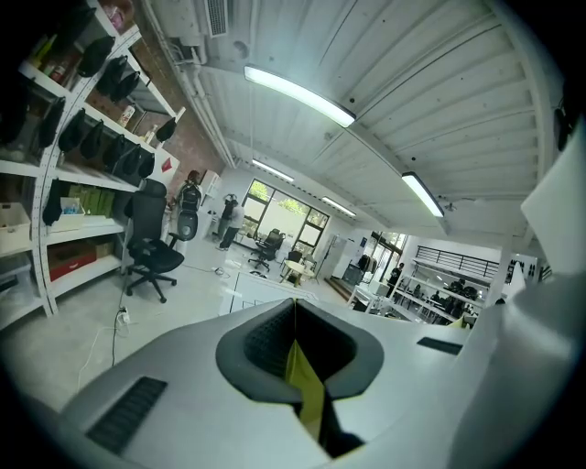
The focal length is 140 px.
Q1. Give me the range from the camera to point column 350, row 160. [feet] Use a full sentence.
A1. The camera sees point column 350, row 160 at a depth of 9.6 ft.

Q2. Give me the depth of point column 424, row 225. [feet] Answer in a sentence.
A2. The camera's distance to point column 424, row 225 comes out to 12.8 ft.

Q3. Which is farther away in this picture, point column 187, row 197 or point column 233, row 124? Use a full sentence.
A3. Between point column 187, row 197 and point column 233, row 124, the greater distance from the camera belongs to point column 233, row 124.

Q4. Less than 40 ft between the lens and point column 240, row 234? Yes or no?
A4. Yes

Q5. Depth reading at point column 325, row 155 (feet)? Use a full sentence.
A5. The image puts point column 325, row 155 at a depth of 10.4 ft.

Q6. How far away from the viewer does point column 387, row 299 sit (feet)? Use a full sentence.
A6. Looking through the camera, point column 387, row 299 is about 10.9 ft away.

